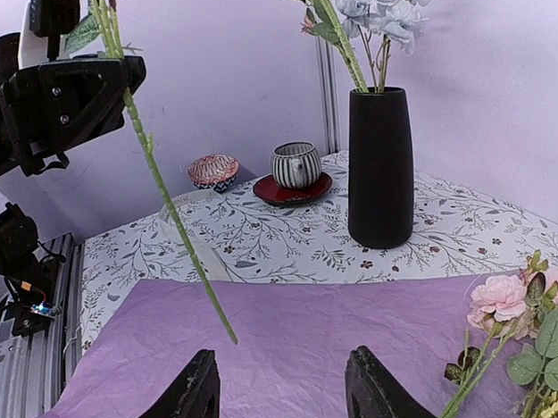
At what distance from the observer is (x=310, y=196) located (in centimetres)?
55.9

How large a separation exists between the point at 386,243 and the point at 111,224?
1.922 ft

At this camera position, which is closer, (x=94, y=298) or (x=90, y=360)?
(x=90, y=360)

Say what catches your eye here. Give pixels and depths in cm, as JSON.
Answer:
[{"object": "striped cup", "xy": [295, 163], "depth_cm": 53.9}, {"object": "vase", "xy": [381, 167], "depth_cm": 35.6}, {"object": "small patterned bowl", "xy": [212, 170], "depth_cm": 67.4}]

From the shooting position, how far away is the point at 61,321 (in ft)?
1.100

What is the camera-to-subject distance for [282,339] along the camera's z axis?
0.296 metres

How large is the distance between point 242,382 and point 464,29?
0.632 meters

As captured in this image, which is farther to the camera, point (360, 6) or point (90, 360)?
point (360, 6)

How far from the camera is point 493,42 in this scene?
376mm

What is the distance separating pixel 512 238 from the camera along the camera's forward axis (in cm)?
37.2

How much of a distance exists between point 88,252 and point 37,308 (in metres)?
0.178

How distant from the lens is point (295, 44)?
0.705 m

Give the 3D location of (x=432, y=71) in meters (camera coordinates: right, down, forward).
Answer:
(0.307, -0.273, 0.512)

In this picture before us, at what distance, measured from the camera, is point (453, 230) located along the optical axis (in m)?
0.420

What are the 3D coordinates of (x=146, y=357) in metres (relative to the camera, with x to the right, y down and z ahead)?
(-0.144, 0.163, 0.284)

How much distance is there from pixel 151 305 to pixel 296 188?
33.9 cm

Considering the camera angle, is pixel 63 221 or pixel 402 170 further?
pixel 63 221

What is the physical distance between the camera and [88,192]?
58.4 centimetres
